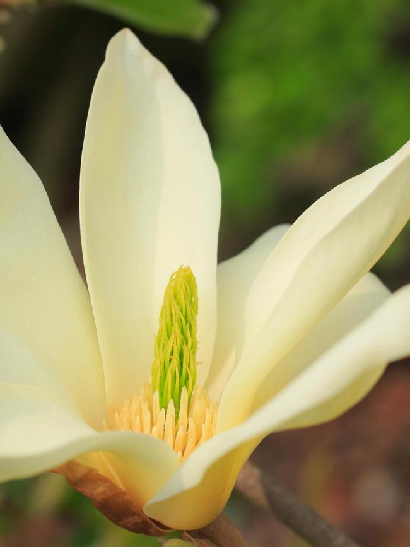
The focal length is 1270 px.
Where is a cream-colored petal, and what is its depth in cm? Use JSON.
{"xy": [146, 209], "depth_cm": 39.7}
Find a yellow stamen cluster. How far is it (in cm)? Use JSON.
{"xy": [166, 419], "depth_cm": 37.5}
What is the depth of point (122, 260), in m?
0.391
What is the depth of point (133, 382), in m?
0.390
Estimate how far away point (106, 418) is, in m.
0.386
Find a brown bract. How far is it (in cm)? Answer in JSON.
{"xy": [110, 499], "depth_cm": 32.9}
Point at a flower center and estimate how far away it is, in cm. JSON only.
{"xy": [172, 378], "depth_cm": 37.0}
